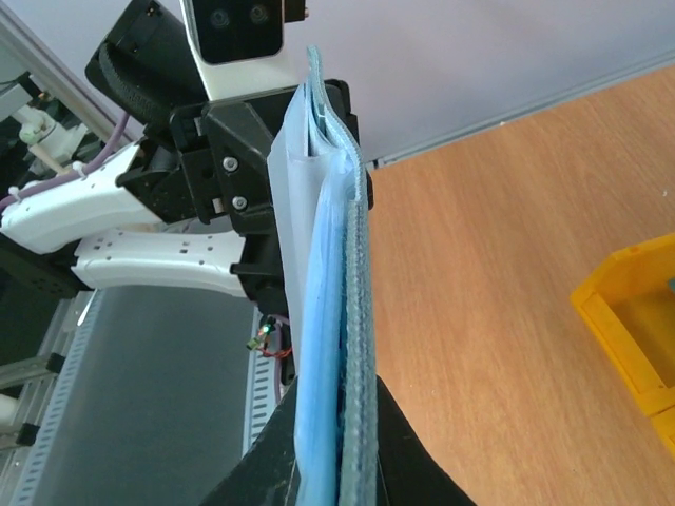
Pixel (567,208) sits 49 centimeters from the camera.
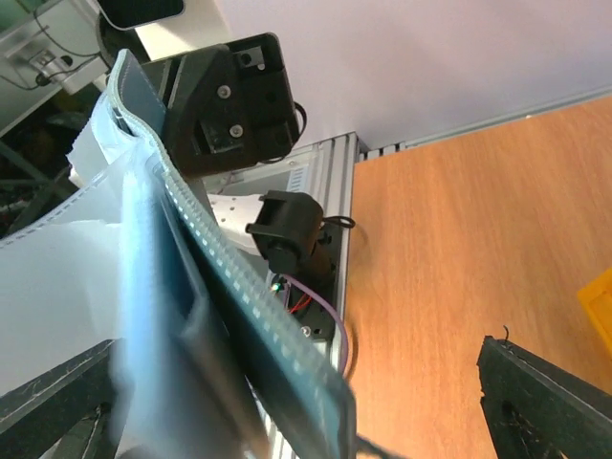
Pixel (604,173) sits 45 centimeters from the camera.
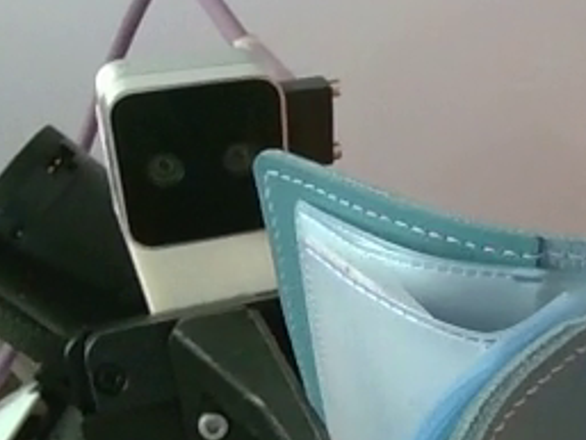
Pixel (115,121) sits 22 centimeters from the camera.
